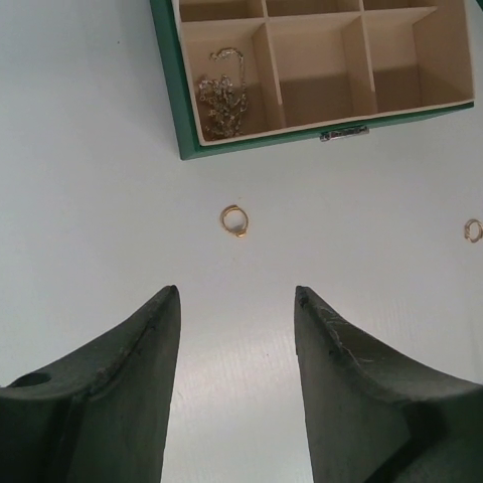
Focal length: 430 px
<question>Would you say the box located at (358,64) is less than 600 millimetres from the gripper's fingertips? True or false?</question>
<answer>True.</answer>
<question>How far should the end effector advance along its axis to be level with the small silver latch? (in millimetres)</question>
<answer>182</answer>
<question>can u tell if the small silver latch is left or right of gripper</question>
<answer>right</answer>
